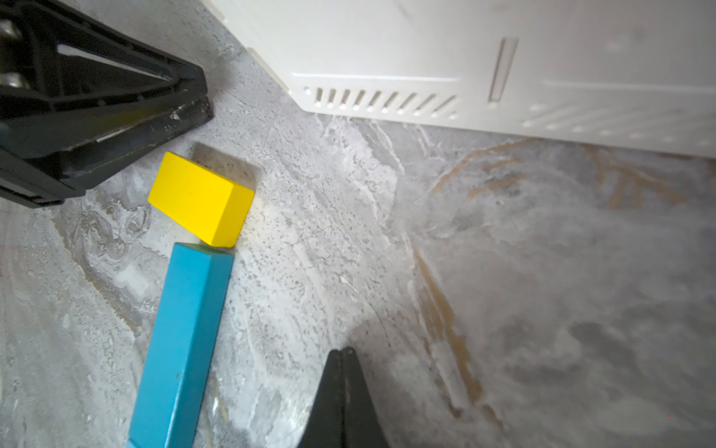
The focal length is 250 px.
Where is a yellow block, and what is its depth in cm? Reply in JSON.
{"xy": [207, 202], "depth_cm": 12.3}
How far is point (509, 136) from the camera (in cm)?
8.9
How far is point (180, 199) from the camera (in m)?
0.132
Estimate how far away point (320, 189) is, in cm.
11.7
